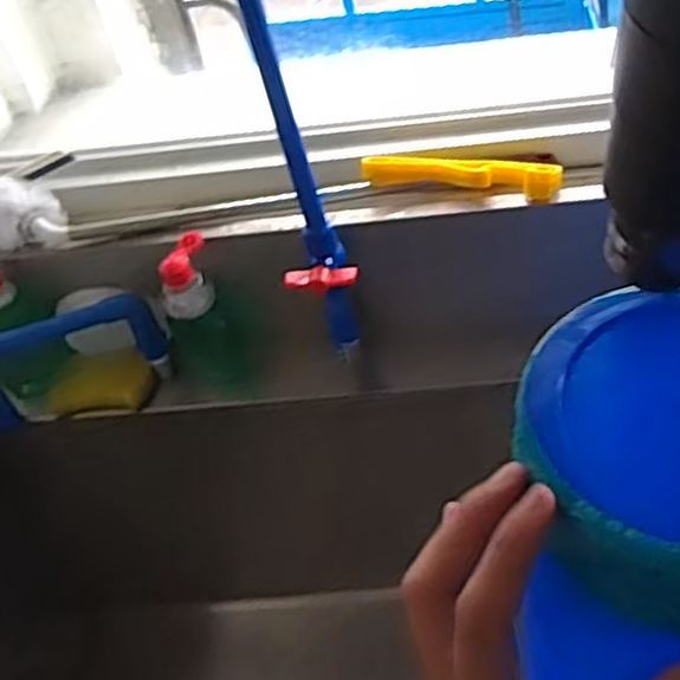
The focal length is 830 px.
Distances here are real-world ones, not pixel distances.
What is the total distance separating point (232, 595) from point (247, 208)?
28.49 inches

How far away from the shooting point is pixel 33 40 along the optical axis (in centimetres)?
111.9

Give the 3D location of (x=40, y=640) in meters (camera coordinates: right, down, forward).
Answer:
(-0.325, 0.322, 1.087)

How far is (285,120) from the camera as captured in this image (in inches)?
27.16

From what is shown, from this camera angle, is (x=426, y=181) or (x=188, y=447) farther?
(x=188, y=447)

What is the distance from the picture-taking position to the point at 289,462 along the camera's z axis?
1464 mm

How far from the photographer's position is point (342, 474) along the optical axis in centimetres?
151.7

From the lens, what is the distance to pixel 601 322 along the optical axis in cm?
30.8

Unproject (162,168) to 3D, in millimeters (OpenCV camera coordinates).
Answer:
(-191, -193, 931)

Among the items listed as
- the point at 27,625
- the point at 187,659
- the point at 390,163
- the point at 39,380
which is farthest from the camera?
the point at 187,659

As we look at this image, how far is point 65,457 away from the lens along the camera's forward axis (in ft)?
3.663

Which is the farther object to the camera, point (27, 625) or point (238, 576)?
point (238, 576)

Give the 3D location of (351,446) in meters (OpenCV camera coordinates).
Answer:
(0.029, 0.174, 1.529)

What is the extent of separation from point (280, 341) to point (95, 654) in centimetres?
48.2

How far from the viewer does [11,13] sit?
108.2 cm

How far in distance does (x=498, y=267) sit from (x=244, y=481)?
67.6 cm

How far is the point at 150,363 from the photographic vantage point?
35.65 inches

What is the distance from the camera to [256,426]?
141.5 centimetres

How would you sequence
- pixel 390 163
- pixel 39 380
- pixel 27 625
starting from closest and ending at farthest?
pixel 390 163
pixel 39 380
pixel 27 625

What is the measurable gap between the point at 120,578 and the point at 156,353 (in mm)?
428

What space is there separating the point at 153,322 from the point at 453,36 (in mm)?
416

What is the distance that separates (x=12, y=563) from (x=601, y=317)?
888 millimetres

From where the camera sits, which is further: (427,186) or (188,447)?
(188,447)
